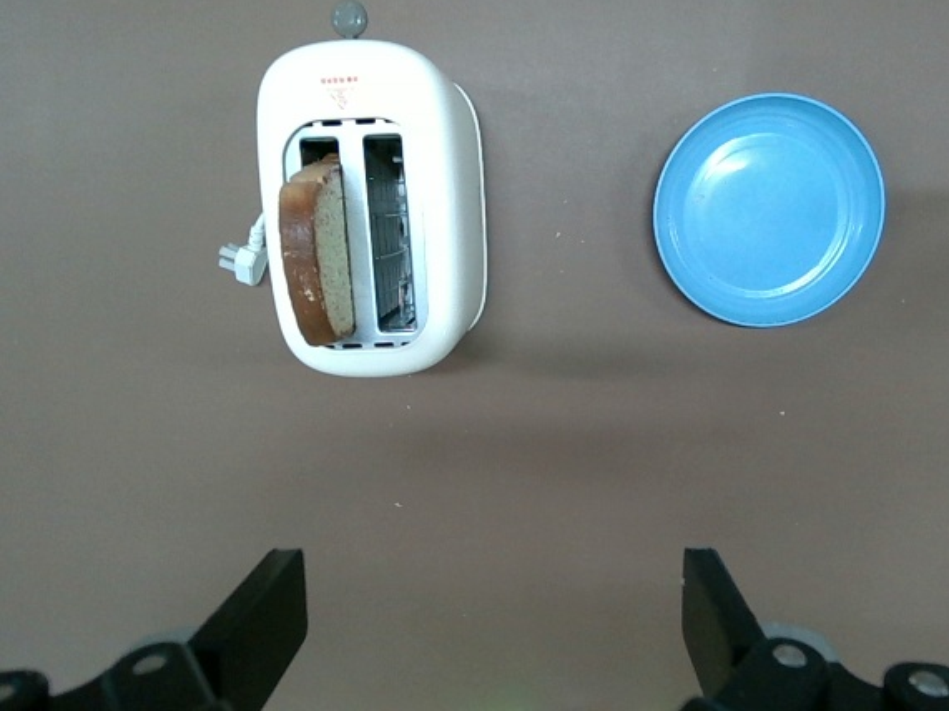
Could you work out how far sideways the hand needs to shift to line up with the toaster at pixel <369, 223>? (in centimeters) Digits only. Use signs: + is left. +10.1
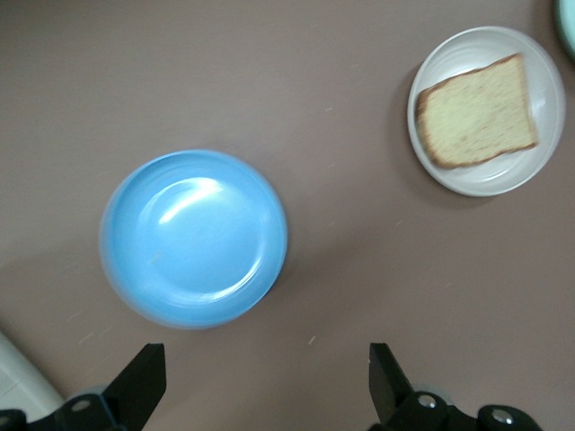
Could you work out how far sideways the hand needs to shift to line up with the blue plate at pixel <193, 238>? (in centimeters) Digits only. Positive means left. +10.3
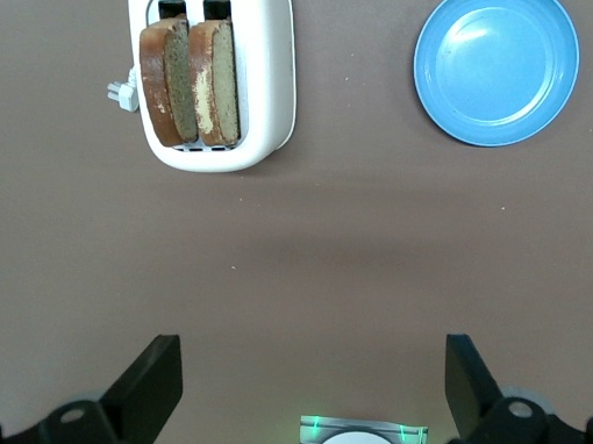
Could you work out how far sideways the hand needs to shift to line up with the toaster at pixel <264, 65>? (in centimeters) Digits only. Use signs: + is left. +6.4
